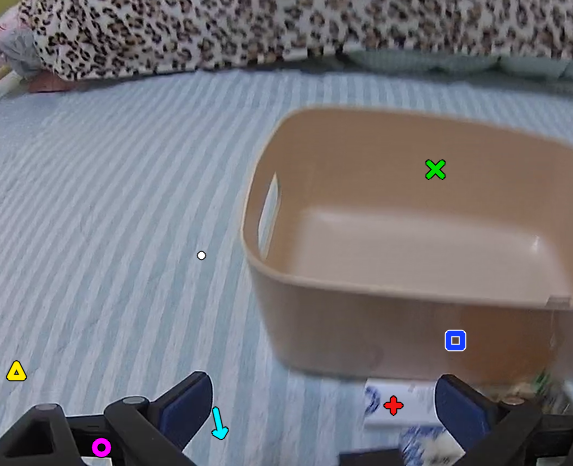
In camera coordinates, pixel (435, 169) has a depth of 356 millimetres.
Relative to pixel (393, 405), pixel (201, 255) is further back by 120 millimetres.
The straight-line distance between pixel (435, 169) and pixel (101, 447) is 347 millimetres.
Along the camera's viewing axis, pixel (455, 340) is 211 millimetres out.
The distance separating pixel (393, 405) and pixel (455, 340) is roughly 68 millimetres.
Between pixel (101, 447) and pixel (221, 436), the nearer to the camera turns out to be pixel (101, 447).
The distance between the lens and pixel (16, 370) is 282 millimetres.
